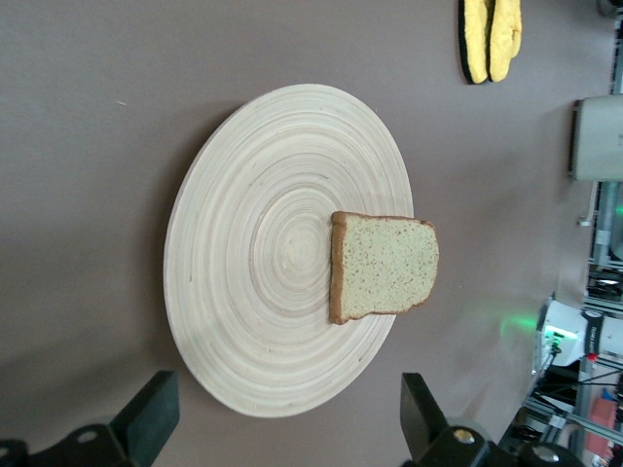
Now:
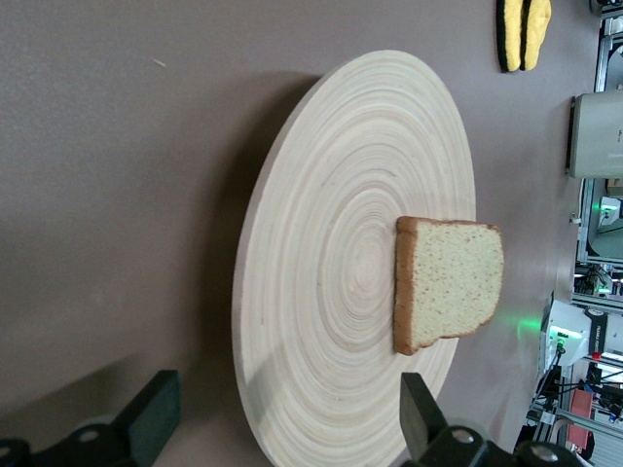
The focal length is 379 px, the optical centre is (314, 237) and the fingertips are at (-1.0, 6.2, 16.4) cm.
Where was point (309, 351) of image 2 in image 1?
[240, 310]
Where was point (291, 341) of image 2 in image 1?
[221, 300]
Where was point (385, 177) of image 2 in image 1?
[318, 179]
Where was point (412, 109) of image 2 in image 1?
[338, 125]
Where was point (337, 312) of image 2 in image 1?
[269, 283]
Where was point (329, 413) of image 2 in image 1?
[258, 359]
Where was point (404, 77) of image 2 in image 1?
[324, 102]
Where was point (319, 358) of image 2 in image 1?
[251, 316]
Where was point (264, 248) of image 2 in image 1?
[190, 228]
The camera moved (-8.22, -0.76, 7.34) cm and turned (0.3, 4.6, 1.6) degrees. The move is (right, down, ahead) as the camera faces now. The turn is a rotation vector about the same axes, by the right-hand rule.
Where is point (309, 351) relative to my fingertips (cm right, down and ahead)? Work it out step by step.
Same point in image 1: (240, 310)
Lens distortion: small
Corrected for the turn = (240, 310) rotated by (-0.3, -4.6, -1.6) degrees = (210, 316)
Shift in x = 210 − 309 = -99 px
Pixels from centre = 210 − 314 = -104 px
Depth = (focal length × move right − pixels from centre × move ahead) / shift = (379 × (-8.22) − (-104) × 7.34) / (-99) = (-3115.38 − (-763.36)) / (-99) = -2352.02 / (-99) = 23.8 cm
Right of the camera = (x − centre x) × depth / focal length = (309 − 314) × 23.8 / 379 = -0.3 cm
Down from the camera = (y − centre y) × depth / focal length = (351 − 237) × 23.8 / 379 = 7.2 cm
From the fingertips = (right, down, depth) − fingertips = (-0.3, 7.2, 23.8) − (-1.0, 6.2, 16.4) = (0.7, 1.0, 7.4) cm
If I closed now, would that point be between the fingertips? no
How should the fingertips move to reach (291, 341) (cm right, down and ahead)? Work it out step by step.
Same point in image 1: (221, 300)
Lens distortion: small
Corrected for the turn = (221, 300) rotated by (-0.3, -4.6, -1.6) degrees = (190, 307)
Shift in x = 190 − 291 = -101 px
Pixels from centre = 190 − 314 = -124 px
Depth = (focal length × move right − pixels from centre × move ahead) / shift = (379 × (-8.22) − (-124) × 7.34) / (-101) = (-3115.38 − (-910.16)) / (-101) = -2205.22 / (-101) = 21.8 cm
Right of the camera = (x − centre x) × depth / focal length = (291 − 314) × 21.8 / 379 = -1.3 cm
Down from the camera = (y − centre y) × depth / focal length = (341 − 237) × 21.8 / 379 = 6.0 cm
From the fingertips = (right, down, depth) − fingertips = (-1.3, 6.0, 21.8) − (-1.0, 6.2, 16.4) = (-0.3, -0.2, 5.4) cm
If I closed now, would that point be between the fingertips? no
